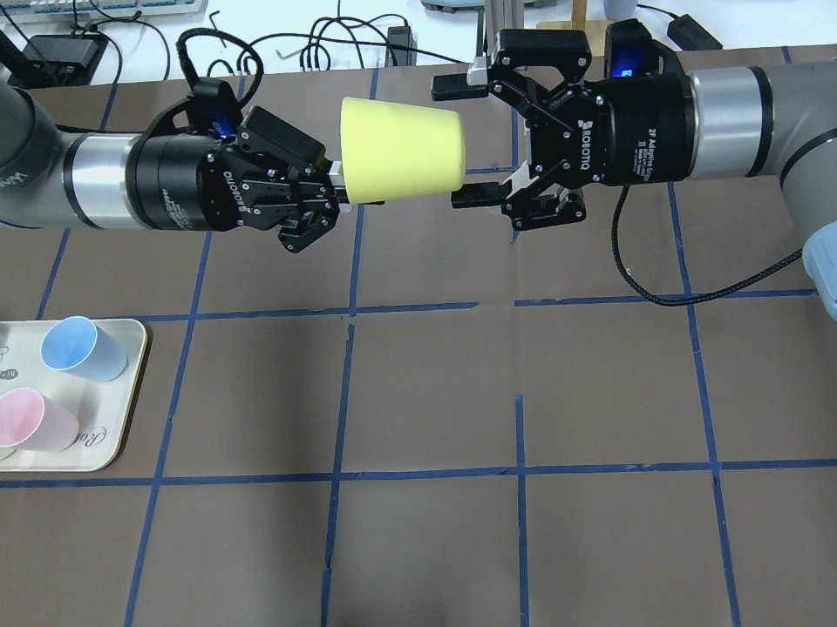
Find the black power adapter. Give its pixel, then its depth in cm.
(683, 30), 116.3 cm
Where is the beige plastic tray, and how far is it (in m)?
(57, 394), 0.865 m
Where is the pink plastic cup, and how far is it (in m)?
(16, 417), 0.805 m
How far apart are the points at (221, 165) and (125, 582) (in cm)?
59.3
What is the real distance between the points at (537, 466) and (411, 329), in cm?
26.2
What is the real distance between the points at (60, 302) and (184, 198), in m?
0.652
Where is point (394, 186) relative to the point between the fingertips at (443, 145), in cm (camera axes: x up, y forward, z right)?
-3.0, -0.1, -3.5
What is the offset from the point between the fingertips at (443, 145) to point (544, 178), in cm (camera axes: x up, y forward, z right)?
-2.3, 0.3, 7.3
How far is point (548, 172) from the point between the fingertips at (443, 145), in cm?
7.9
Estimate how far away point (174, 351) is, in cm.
88.2
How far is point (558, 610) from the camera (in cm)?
71.3
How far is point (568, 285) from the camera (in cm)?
89.4
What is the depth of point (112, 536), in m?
0.775
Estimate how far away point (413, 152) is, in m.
0.426
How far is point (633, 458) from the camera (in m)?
0.786
